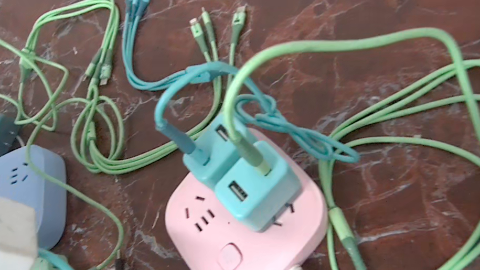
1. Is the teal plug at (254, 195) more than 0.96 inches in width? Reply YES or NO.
YES
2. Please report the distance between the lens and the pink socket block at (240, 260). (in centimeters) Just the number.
23
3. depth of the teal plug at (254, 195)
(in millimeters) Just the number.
189
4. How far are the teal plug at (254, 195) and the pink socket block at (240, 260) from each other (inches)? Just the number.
2
